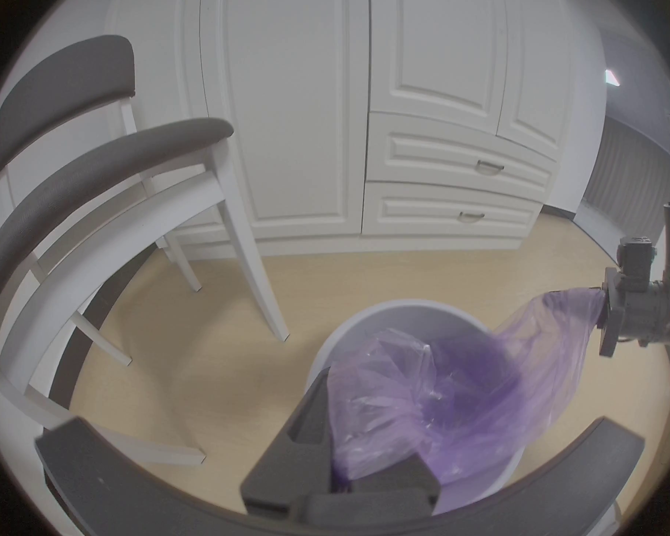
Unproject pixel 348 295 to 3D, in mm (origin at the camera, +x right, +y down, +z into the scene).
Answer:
(38, 77, 540)

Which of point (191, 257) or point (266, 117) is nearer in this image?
point (266, 117)

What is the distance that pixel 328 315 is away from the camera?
1.605 feet

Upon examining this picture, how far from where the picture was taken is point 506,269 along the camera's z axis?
1.977ft

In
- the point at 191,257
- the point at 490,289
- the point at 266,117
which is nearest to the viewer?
the point at 266,117

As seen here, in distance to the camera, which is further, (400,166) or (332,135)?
(400,166)

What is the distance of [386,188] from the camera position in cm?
51.9

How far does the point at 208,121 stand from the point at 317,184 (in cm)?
38.3

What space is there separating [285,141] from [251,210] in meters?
0.23

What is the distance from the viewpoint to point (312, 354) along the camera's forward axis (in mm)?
410

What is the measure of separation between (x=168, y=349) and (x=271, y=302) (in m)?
0.37

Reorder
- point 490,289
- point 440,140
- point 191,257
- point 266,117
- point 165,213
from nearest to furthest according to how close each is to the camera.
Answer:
1. point 165,213
2. point 266,117
3. point 440,140
4. point 490,289
5. point 191,257

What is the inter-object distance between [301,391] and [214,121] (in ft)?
1.49

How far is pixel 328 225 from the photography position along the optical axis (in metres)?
0.60

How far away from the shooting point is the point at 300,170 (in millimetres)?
479

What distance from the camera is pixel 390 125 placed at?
402mm

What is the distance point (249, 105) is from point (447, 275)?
0.76 metres

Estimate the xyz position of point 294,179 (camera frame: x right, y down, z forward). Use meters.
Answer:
(-0.112, -0.244, 0.494)

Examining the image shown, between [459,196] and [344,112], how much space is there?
434 millimetres

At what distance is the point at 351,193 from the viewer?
0.53 metres

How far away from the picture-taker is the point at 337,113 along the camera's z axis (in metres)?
0.38

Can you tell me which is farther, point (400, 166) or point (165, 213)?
point (400, 166)

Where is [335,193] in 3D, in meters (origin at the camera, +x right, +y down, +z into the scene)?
(0.002, -0.213, 0.529)
